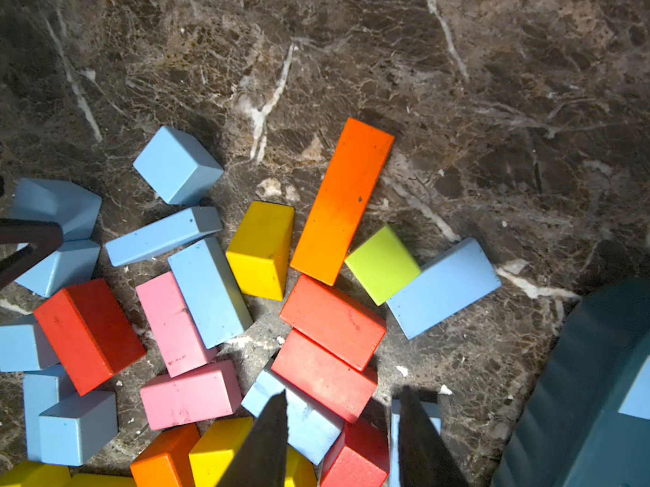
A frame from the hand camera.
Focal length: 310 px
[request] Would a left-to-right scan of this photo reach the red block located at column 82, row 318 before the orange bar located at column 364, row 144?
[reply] yes
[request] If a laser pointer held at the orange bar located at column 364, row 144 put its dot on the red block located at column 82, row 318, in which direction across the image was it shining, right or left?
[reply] left
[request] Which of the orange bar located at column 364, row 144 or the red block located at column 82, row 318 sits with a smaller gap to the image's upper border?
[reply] the orange bar
